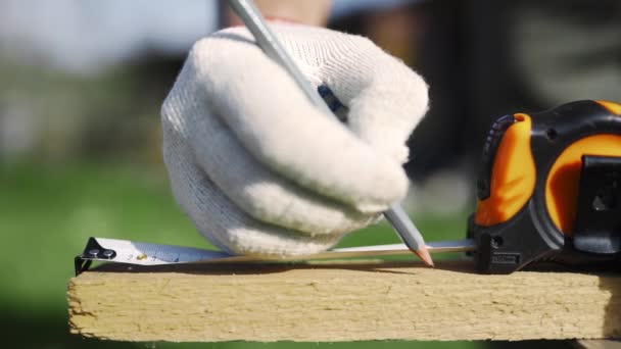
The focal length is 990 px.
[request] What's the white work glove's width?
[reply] 0.107 meters
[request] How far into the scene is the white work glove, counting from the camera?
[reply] 0.373 meters
